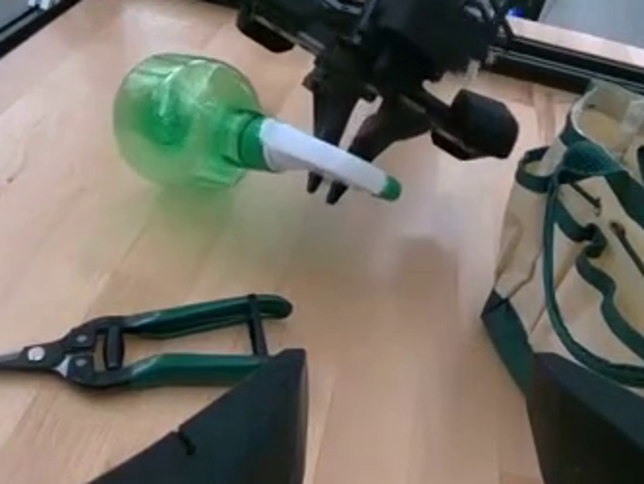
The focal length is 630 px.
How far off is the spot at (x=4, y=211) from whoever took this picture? Maybe 403 mm.
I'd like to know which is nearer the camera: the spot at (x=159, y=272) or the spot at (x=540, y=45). That would be the spot at (x=159, y=272).
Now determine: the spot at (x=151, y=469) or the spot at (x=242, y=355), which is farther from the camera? Probably the spot at (x=242, y=355).
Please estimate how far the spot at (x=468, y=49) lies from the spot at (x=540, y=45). About 398 mm.
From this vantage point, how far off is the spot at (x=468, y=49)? Somewhere near 356 mm.
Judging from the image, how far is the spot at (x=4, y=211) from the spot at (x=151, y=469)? 383 mm or so.
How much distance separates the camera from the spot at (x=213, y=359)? It's 321 mm away.
